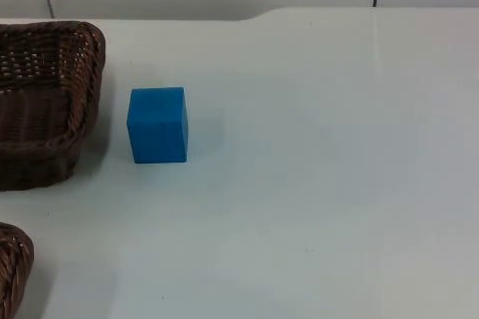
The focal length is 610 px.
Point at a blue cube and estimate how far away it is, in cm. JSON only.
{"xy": [156, 125], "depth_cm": 53.7}
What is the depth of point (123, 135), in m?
0.60
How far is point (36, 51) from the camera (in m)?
0.62
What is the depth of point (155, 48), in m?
0.70
